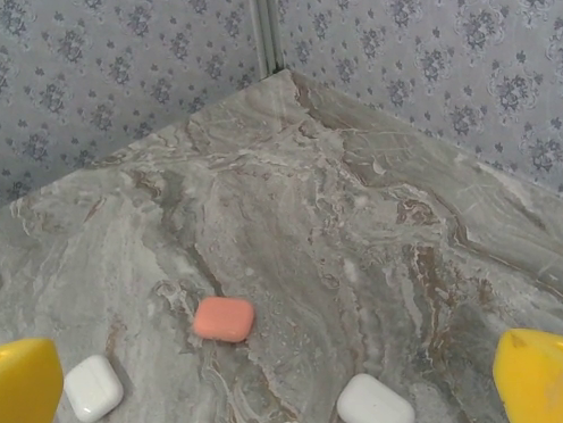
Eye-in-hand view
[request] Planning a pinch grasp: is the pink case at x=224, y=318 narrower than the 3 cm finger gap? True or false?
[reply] False.
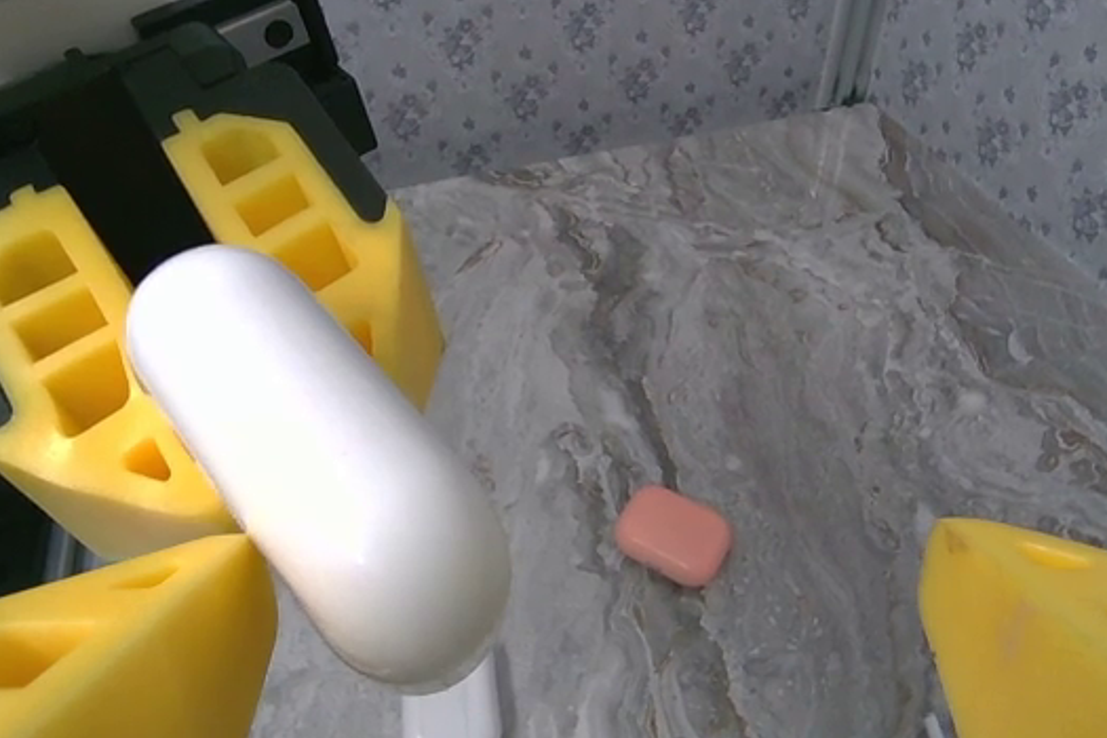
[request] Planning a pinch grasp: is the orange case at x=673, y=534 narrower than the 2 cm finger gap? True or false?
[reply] False.
